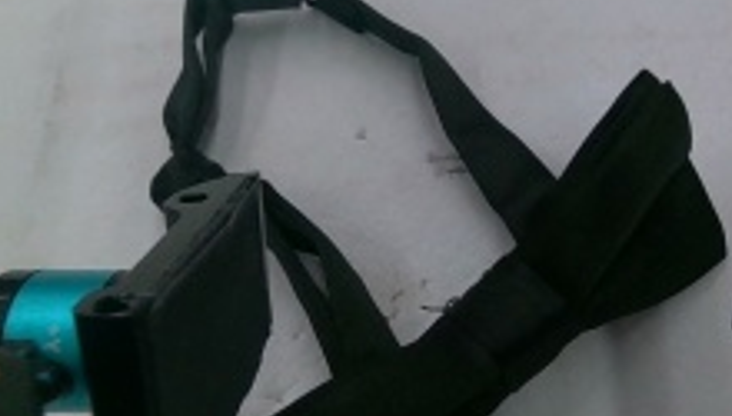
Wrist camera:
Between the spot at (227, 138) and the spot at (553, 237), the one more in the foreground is the spot at (553, 237).
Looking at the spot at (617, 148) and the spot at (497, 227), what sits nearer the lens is the spot at (617, 148).
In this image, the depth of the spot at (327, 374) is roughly 14.8 centimetres.
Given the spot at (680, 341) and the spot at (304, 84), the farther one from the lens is the spot at (304, 84).
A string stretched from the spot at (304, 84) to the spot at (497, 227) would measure 5.8 centimetres.
